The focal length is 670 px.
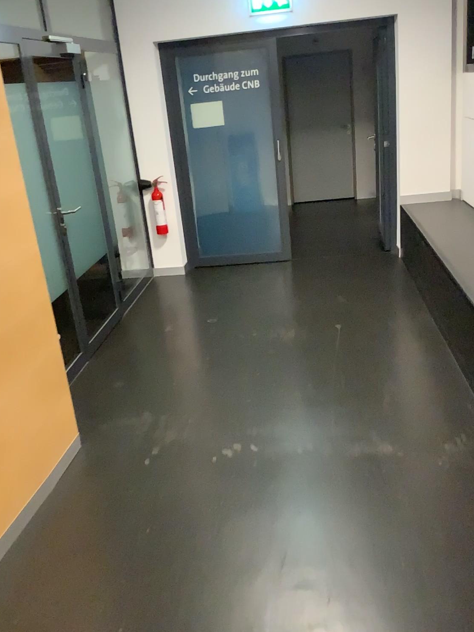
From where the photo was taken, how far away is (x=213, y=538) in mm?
2534

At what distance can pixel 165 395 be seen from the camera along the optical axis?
3926 millimetres

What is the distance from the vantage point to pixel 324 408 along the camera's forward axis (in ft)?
11.6

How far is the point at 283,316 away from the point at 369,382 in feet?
4.39

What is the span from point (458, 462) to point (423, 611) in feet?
3.32

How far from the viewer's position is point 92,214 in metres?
4.91

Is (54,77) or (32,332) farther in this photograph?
(54,77)

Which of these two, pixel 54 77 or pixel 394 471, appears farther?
pixel 54 77

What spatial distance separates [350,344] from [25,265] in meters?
2.19

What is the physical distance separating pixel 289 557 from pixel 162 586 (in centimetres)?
46

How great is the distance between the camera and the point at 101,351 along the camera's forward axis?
15.5 feet

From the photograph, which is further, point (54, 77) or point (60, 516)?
point (54, 77)

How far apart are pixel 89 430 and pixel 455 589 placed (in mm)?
2119

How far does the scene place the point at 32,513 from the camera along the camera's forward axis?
2.79 meters

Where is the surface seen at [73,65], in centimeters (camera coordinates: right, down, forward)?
(-110, -169, 461)

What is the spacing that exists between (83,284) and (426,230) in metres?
2.44

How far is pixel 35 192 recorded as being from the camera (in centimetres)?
403

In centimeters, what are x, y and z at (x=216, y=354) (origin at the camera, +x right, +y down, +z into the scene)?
(-13, 25, 443)

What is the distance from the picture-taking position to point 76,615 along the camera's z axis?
7.14ft

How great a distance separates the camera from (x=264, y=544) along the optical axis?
247 centimetres

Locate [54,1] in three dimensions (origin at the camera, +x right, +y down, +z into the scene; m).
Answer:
(-1.17, -2.01, 4.40)
